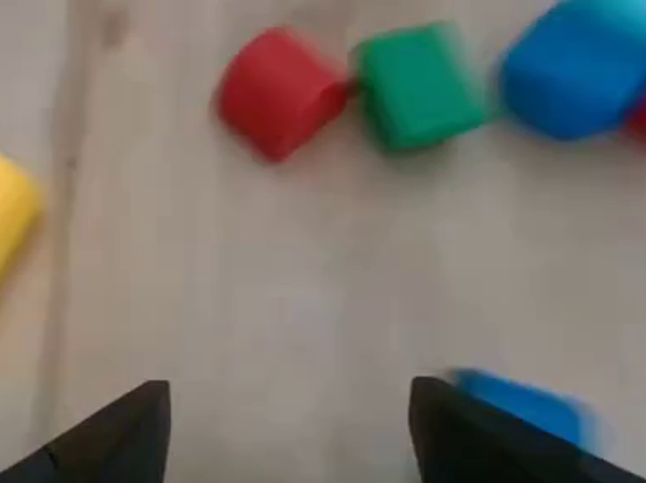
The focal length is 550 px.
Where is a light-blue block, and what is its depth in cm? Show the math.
Pixel: (582, 65)
Edges: (519, 41), (637, 101)
Size in the image = √((637 - 519)² + (101 - 41)²) = 132 px
Real size ≈ 4.0 cm
Depth = focal length × real size / size in the image = 550 × 4.0 / 132 = 16.7 cm
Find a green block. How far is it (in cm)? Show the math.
Pixel: (420, 90)
Edges: (366, 103), (467, 69)
Size in the image = √((467 - 366)² + (103 - 69)²) = 107 px
Real size ≈ 3.2 cm
Depth = focal length × real size / size in the image = 550 × 3.2 / 107 = 16.4 cm
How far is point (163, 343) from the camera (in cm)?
16.1
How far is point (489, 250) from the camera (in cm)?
17.0
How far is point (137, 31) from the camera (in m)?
0.20
